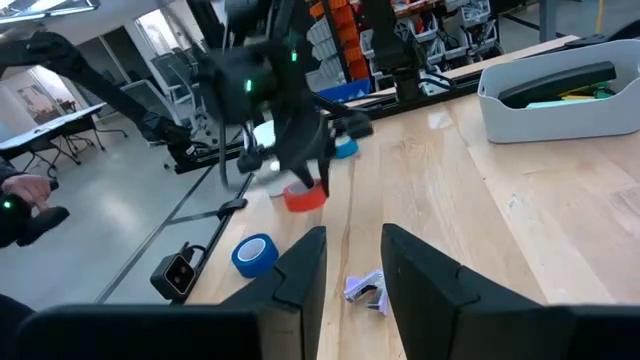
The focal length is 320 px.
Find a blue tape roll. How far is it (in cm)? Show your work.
Position in the image: (254, 256)
Edges: (236, 267), (273, 243)
Size in pixels = sqrt((273 - 236)^2 + (267 - 243)^2) = 44 px
Actual size: about 5.7 cm
Distance = focal length * actual size / size in pixels = 320 * 5.7 / 44 = 41.5 cm
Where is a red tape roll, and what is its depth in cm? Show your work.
Position in the image: (305, 199)
Edges: (285, 200), (323, 191)
Size in pixels = sqrt((323 - 285)^2 + (200 - 191)^2) = 39 px
Actual size: about 5.9 cm
Distance = focal length * actual size / size in pixels = 320 * 5.9 / 39 = 48.4 cm
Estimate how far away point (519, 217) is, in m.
0.365
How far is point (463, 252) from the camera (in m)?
0.352
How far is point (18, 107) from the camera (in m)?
4.692
